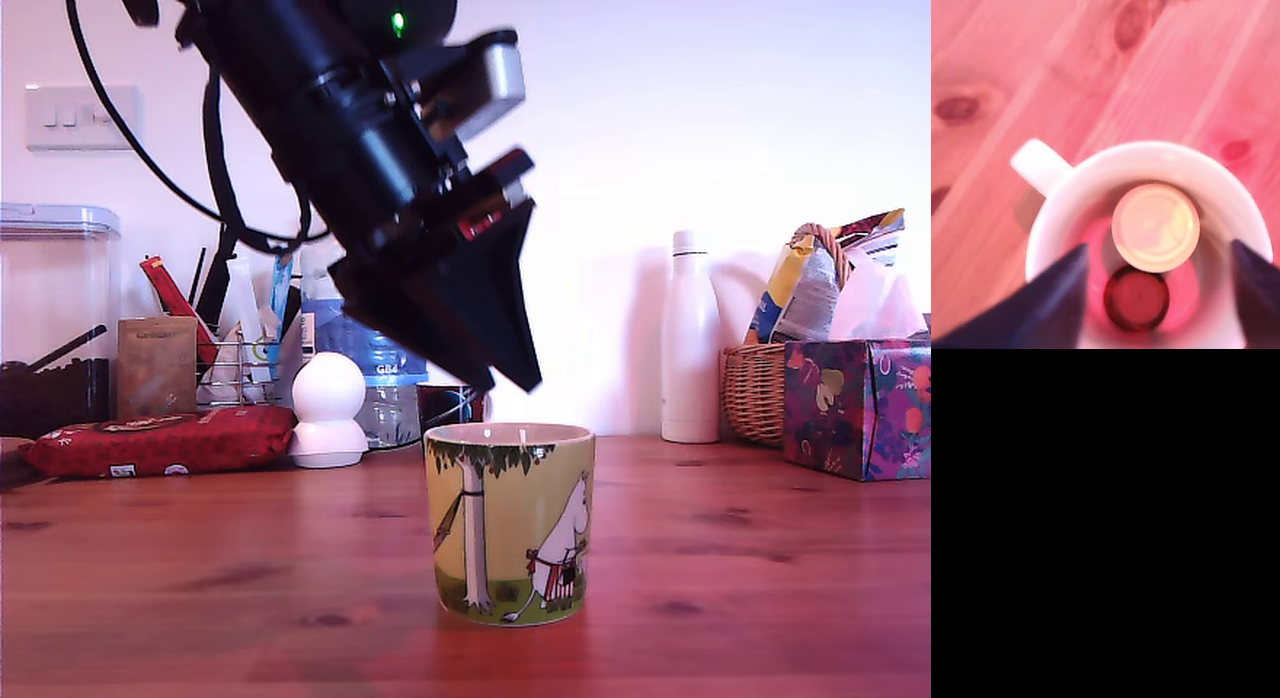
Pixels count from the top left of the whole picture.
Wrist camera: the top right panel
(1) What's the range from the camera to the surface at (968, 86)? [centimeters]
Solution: 25.1 centimeters or so.
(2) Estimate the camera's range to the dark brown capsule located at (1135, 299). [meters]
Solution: Depth: 0.180 meters.
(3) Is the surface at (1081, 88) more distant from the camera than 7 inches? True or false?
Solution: true
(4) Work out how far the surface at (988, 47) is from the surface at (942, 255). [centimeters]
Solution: About 11.6 centimeters, straight-line.
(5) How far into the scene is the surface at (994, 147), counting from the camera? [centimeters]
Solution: Its depth is about 24.3 centimeters.
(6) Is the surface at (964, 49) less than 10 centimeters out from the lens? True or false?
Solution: false
